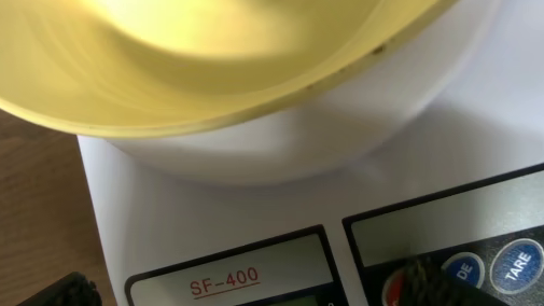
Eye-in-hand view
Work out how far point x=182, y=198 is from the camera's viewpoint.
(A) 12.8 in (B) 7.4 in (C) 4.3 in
C
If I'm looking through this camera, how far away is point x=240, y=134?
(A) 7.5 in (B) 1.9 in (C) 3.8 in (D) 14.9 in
C
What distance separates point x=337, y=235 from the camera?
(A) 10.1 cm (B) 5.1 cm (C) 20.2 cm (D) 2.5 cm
A
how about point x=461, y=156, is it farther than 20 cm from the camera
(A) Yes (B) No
B
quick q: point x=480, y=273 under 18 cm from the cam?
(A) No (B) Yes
B
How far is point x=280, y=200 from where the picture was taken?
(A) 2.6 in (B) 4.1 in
B
